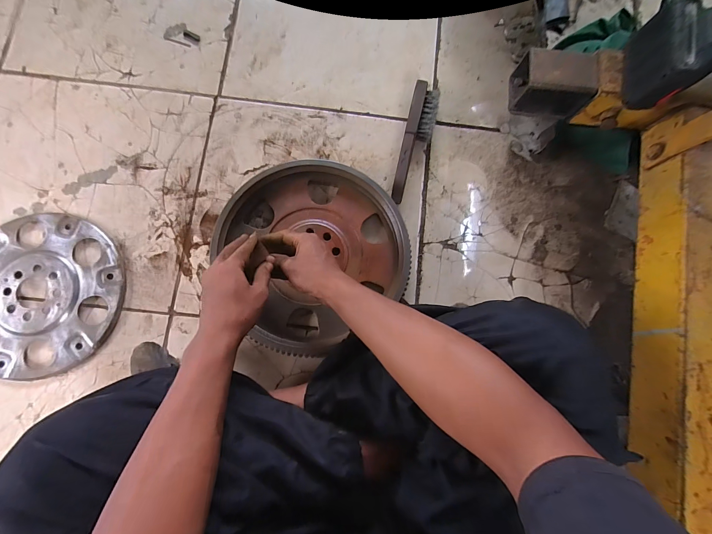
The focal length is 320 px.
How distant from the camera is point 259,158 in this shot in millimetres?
578

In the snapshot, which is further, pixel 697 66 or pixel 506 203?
pixel 506 203

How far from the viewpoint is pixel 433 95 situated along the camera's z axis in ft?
1.896

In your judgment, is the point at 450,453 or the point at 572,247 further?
the point at 572,247

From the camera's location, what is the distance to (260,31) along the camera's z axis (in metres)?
0.614

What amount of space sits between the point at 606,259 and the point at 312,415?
578mm

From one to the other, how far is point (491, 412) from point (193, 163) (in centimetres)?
59.3

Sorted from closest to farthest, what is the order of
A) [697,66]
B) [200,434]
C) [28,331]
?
[200,434] → [697,66] → [28,331]

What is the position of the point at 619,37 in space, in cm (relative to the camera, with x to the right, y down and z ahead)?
(41.6, -36.2, 50.2)

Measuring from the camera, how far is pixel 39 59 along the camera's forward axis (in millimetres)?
592

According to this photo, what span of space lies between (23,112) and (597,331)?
1.112 m

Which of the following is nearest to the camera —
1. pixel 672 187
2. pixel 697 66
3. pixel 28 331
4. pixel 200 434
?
pixel 200 434

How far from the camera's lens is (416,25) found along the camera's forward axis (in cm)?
62.9

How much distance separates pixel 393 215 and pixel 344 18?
0.423m

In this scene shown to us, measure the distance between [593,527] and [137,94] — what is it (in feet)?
2.704

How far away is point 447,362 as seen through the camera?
0.298m

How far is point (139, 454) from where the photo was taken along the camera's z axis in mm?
292

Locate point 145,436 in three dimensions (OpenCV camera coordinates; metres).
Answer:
(-0.201, 0.162, 0.304)

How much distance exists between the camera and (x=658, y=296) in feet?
1.374

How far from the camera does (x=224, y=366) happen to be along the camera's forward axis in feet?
1.151

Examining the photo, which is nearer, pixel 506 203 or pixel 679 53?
pixel 679 53

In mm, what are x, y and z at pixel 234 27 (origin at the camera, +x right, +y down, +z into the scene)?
(-235, -462, 614)

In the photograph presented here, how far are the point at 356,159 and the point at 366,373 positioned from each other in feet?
1.241
